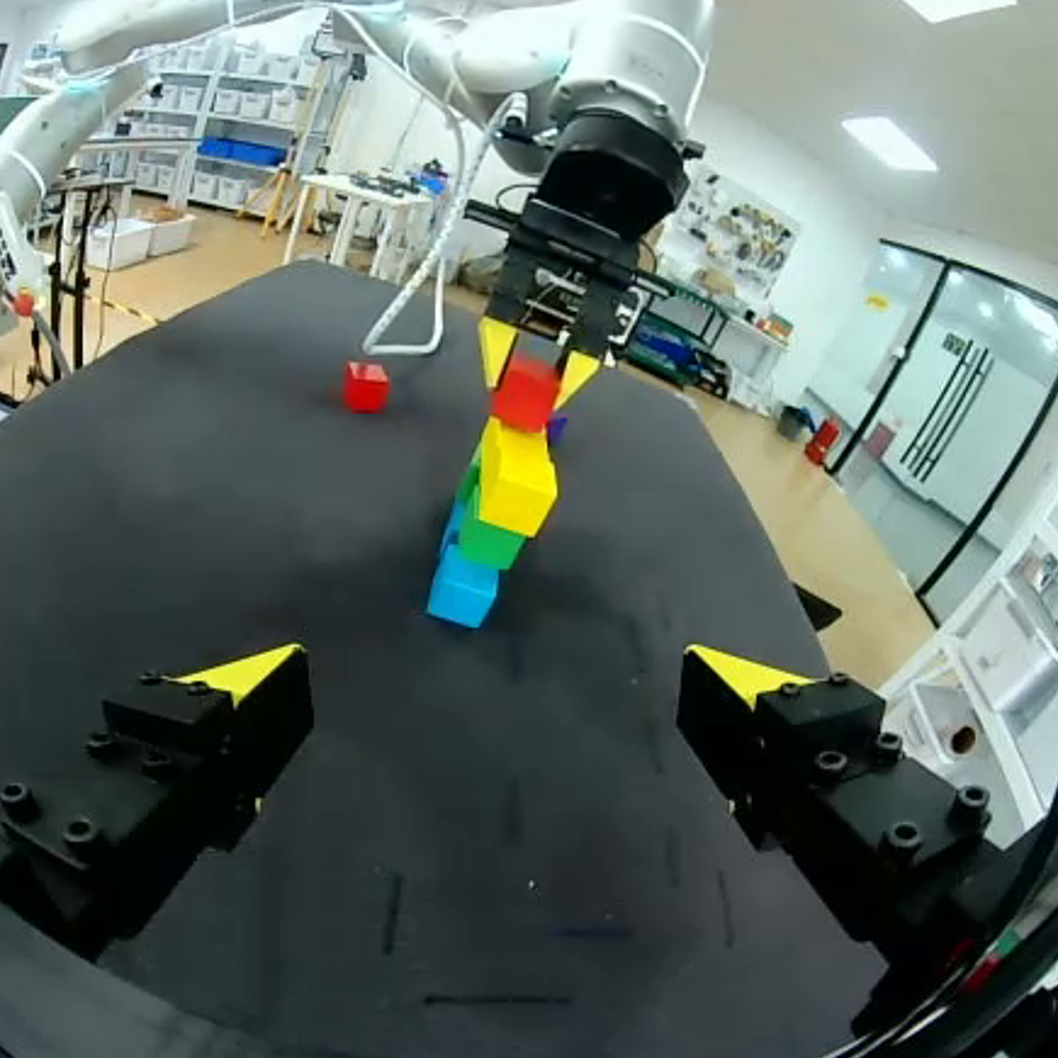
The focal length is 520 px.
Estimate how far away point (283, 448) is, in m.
0.34
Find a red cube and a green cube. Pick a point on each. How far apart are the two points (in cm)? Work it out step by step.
Red cube: at (529, 387), depth ≈ 27.9 cm
Green cube: at (490, 546), depth ≈ 26.8 cm
Offset across the image ≈ 8.7 cm
Depth offset = 27.9 − 26.8 = 1.1 cm
Straight-line distance = √(offset across the image² + depth offset²) = √(8.7² + 1.1²) = 8.8 cm
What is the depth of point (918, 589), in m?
2.72
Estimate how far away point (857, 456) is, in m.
3.81
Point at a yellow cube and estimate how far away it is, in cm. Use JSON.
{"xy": [516, 497], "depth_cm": 25.0}
